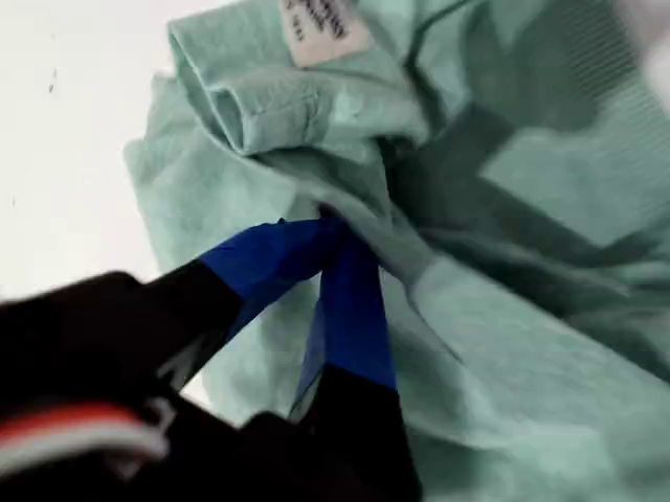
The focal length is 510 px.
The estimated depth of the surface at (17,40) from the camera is 300 mm.
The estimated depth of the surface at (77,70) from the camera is 275 mm.
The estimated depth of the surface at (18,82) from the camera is 300 mm.
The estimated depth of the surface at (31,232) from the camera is 304 mm.
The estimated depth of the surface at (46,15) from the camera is 282 mm.
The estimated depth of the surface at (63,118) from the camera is 284 mm.
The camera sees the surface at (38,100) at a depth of 292 mm.
